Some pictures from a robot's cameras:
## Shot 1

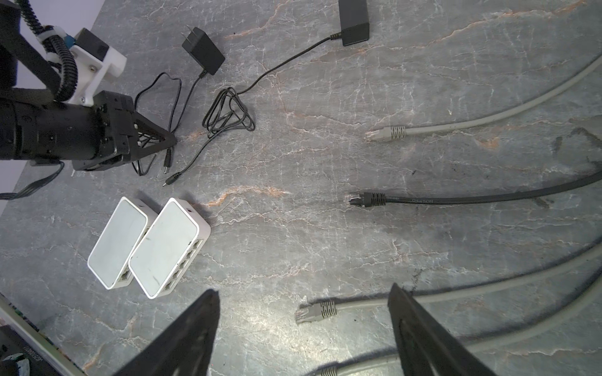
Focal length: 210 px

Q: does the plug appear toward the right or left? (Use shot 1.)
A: left
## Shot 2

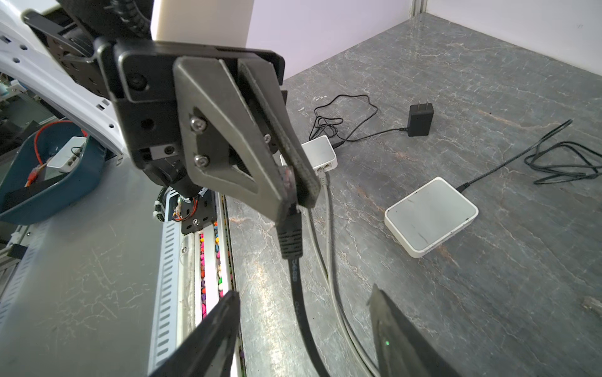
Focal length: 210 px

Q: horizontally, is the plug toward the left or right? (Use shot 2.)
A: right
